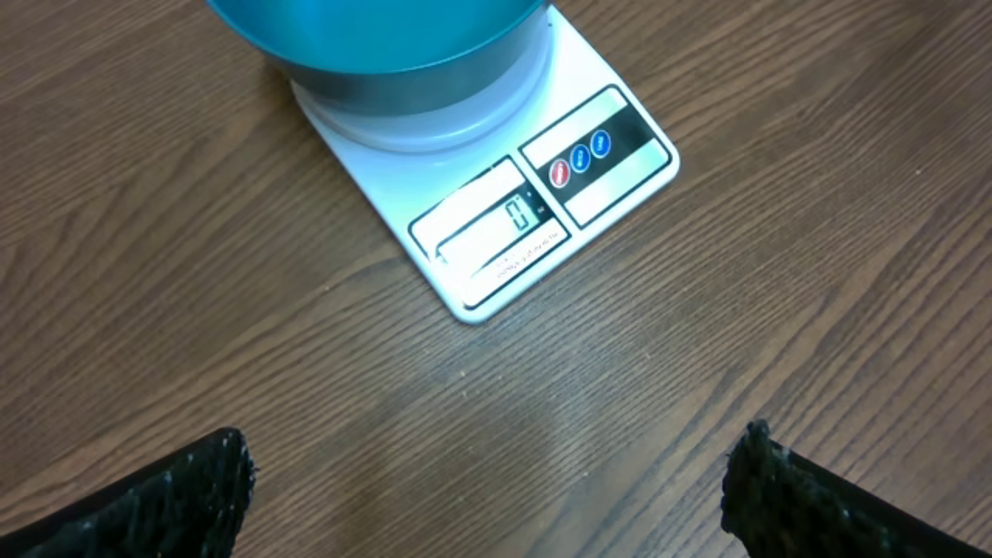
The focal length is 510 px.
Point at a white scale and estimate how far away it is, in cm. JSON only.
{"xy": [498, 177], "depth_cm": 26.5}
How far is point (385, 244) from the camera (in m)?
0.280
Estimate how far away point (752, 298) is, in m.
0.272
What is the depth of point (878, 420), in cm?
25.8
